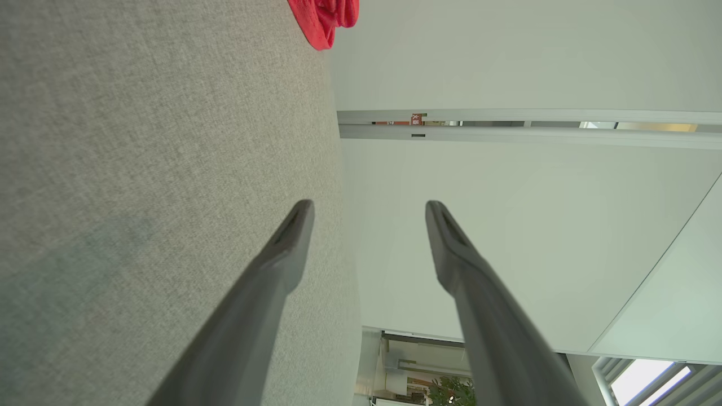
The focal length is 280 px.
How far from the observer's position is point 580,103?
1.961 feet

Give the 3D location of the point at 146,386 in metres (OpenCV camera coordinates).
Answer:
(-0.108, 0.096, 0.131)

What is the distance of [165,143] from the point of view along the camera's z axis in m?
0.131

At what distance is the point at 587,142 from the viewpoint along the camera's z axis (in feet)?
2.110

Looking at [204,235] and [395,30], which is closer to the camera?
[204,235]

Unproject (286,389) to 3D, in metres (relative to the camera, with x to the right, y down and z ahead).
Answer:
(-0.074, 0.194, 0.266)

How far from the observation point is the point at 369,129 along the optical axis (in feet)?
2.398

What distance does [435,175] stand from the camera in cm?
77.3

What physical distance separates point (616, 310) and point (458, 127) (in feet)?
3.041

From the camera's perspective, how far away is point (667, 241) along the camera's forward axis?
748 millimetres

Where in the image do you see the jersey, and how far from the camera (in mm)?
(328, 19), 279 mm

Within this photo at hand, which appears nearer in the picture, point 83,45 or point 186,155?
point 83,45

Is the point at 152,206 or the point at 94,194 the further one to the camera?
the point at 152,206

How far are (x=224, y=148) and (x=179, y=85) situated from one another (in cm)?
4.3

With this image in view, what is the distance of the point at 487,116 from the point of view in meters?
0.655

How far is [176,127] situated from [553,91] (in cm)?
72.0

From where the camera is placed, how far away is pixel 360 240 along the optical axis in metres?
0.972

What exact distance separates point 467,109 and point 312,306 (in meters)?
0.569
